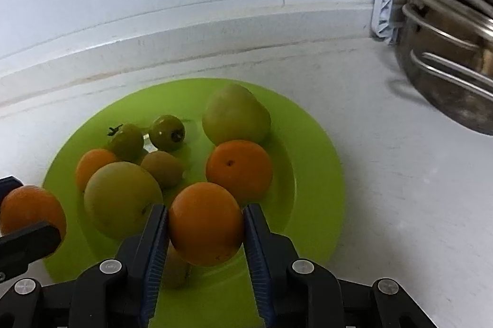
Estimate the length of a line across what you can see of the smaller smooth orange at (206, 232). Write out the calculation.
Physical span ~ 3.5 cm
Edge pixels: (203, 182), (209, 266)
Span in the image = sqrt((209 - 203)**2 + (266 - 182)**2) = 84 px
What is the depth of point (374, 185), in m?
0.188
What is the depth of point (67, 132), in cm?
27.6
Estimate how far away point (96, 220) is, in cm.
15.9
